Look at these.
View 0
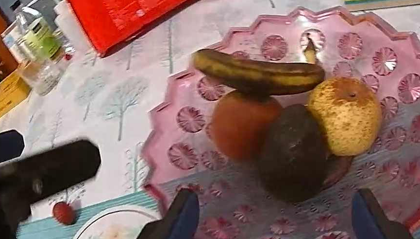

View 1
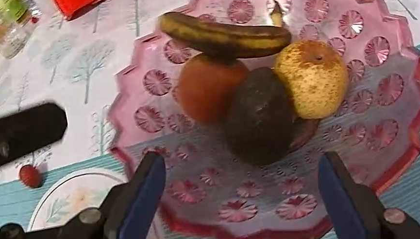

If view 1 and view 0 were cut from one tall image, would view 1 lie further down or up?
Down.

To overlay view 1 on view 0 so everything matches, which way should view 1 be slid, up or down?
Down.

